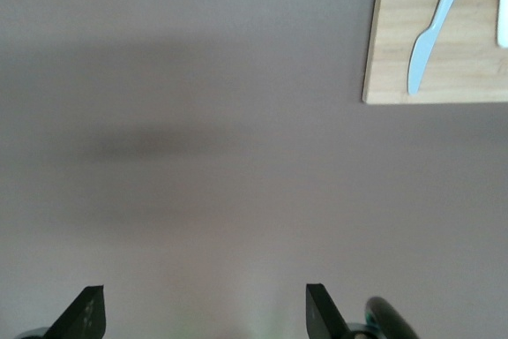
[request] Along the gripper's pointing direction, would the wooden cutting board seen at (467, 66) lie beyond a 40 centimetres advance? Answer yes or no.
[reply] no
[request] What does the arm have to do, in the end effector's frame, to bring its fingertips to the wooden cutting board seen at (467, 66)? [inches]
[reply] Move 12.3 inches to the right, 6.0 inches up and 10.8 inches forward.
